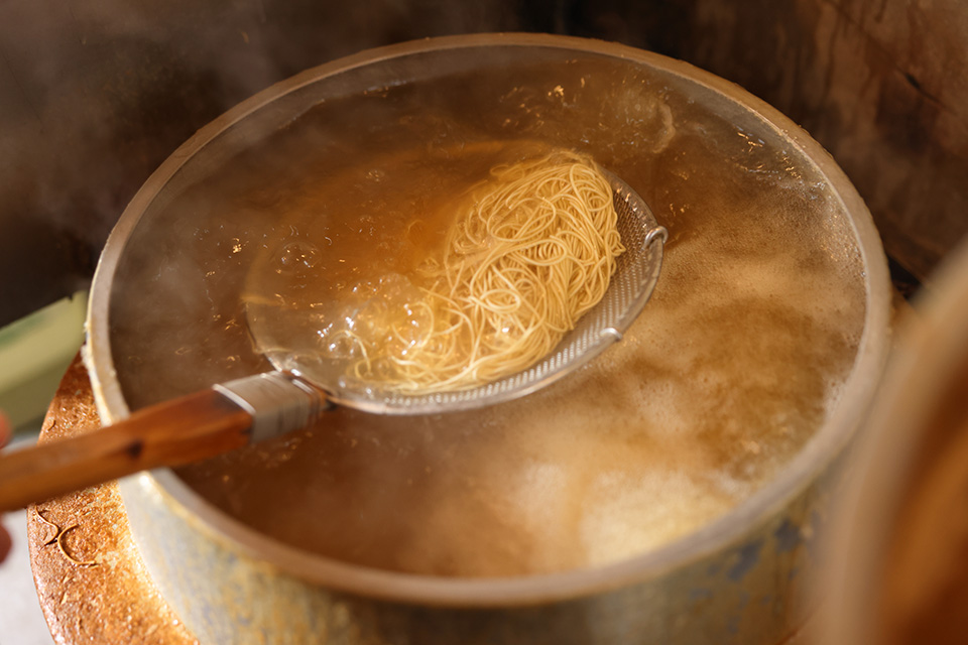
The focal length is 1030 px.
> In this image, is the metal ferrule on handle at (274, 402) over 100 centimetres away from the camera?
A. No
B. Yes
A
> Depth-wise, which is further back, the pot rim at (531, 584) or point (485, 496)?
A. point (485, 496)
B. the pot rim at (531, 584)
A
> Which is farther from the spot the photo was taken from, point (307, 108) or point (7, 475)?
A. point (7, 475)
B. point (307, 108)
B
